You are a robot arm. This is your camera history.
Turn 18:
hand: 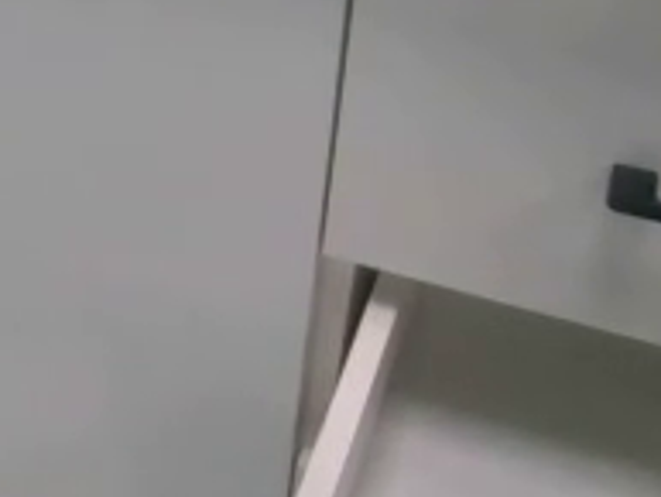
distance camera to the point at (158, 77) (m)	0.569
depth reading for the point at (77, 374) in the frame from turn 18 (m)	0.775
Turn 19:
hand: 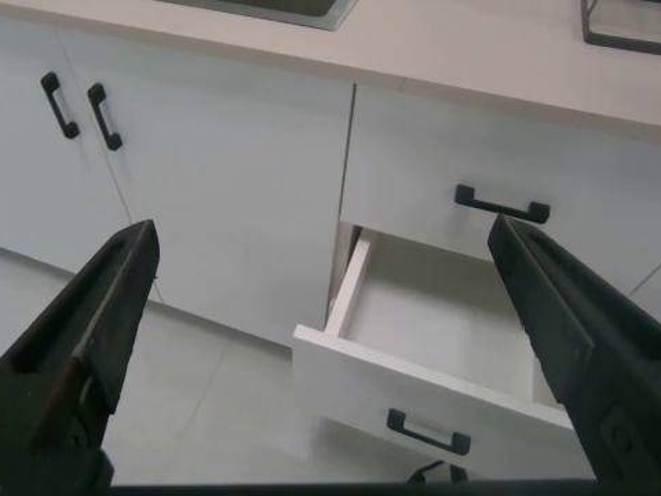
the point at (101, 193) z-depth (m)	0.730
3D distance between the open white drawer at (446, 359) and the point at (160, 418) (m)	0.606
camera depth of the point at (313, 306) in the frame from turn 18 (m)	0.667
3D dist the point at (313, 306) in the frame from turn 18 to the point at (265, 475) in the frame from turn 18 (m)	0.190
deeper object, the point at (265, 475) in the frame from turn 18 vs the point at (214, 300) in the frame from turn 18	point at (265, 475) in the frame from turn 18
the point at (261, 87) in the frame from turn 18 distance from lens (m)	0.558
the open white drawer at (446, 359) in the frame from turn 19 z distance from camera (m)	0.704
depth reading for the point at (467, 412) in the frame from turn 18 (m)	0.776
